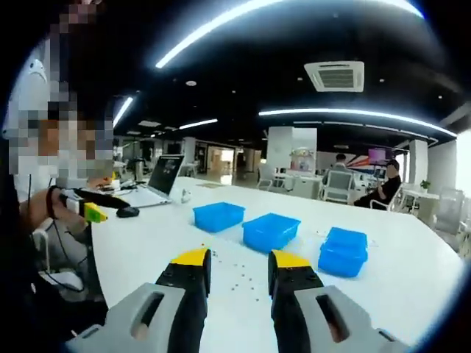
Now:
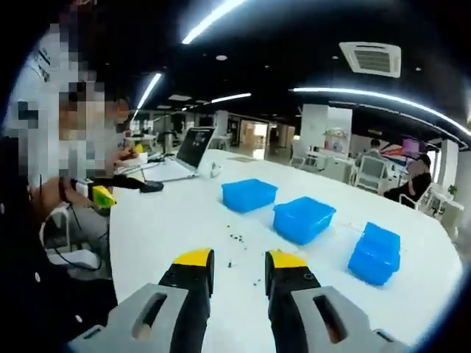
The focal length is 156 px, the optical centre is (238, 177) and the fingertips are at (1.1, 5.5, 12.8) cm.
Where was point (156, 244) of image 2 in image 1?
[138, 263]
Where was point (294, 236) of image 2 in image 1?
[263, 247]
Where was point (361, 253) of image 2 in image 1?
[329, 253]
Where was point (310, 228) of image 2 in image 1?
[278, 239]
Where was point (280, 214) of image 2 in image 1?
[248, 230]
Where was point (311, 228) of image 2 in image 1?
[279, 239]
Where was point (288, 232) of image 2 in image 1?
[257, 245]
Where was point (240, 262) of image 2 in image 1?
[217, 273]
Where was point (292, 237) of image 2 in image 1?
[261, 249]
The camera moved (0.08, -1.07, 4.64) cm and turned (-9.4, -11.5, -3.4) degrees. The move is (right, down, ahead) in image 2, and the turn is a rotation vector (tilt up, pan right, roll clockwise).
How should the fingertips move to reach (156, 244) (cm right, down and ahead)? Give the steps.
Match in image 1: (138, 263)
Lens distortion: too large to triangulate
Estimated depth ≈ 26.6 cm
Right of the camera ≈ -16.8 cm
Down from the camera ≈ 13.7 cm
Offset = (right, down, depth) - fingertips = (-16.8, 13.7, 26.6) - (1.1, 5.5, 12.8) = (-17.9, 8.2, 13.8) cm
Between the fingers? no
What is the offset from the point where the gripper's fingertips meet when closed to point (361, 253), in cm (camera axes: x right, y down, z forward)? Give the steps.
Match in image 1: (329, 253)
Lens distortion: too large to triangulate
Estimated depth ≈ 20.4 cm
Right of the camera ≈ 23.9 cm
Down from the camera ≈ 14.7 cm
Offset = (right, down, depth) - fingertips = (23.9, 14.7, 20.4) - (1.1, 5.5, 12.8) = (22.8, 9.2, 7.6) cm
Between the fingers? no
